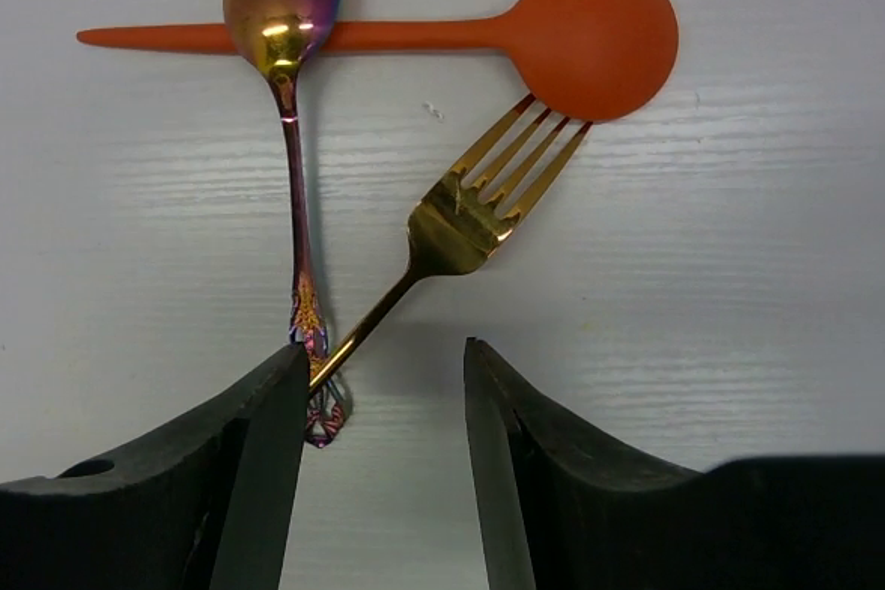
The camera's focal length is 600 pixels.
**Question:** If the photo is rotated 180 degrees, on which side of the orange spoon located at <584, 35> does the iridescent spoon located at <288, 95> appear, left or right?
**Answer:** right

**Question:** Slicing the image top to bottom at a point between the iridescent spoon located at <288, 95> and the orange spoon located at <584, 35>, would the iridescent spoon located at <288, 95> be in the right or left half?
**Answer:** left

